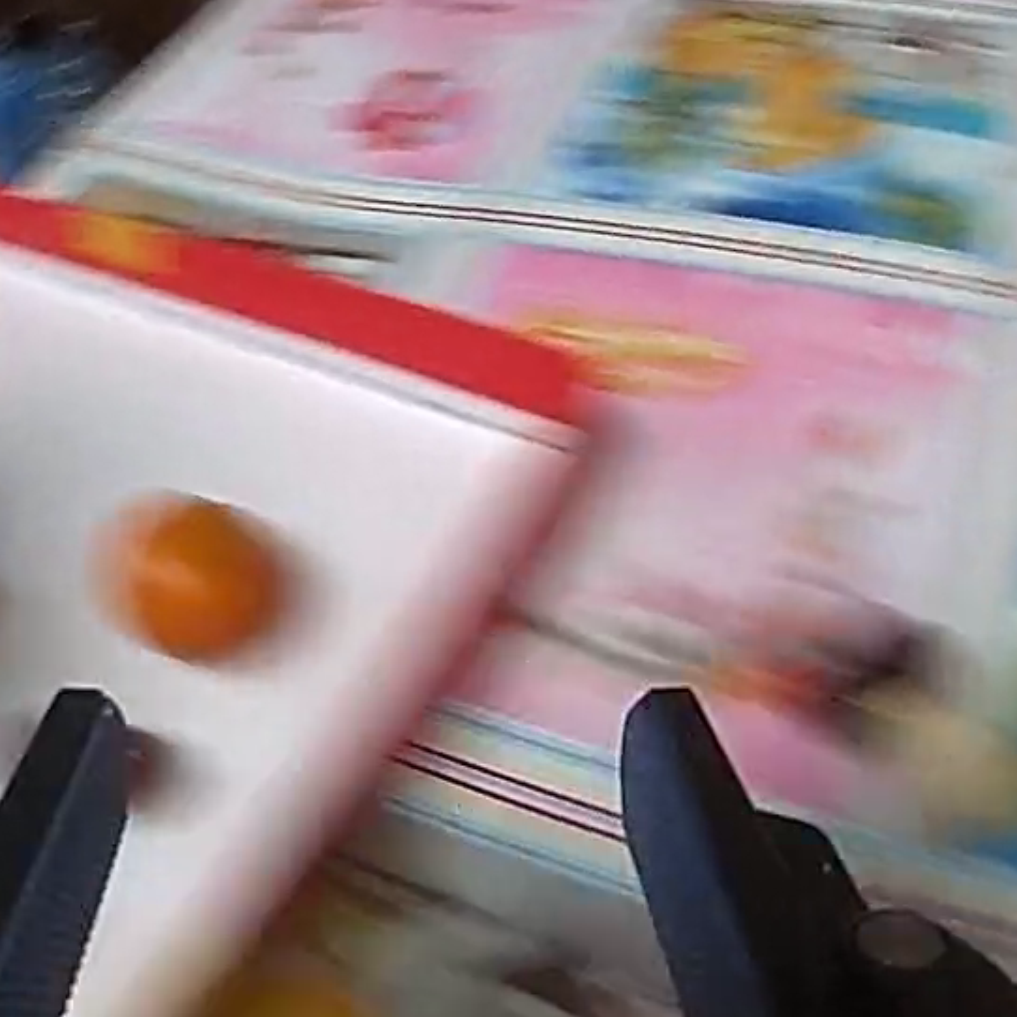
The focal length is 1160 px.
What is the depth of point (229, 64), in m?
0.394
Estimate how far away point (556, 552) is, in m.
0.225
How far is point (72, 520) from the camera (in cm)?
25.3
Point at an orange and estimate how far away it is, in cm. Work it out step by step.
Pixel: (192, 576)
Edges: (109, 542), (287, 621)
Size in the image = √((287 − 109)² + (621 − 542)²) = 195 px
True size ≈ 3.6 cm
Depth = focal length × true size / size in the image = 1160 × 3.6 / 195 = 21.4 cm
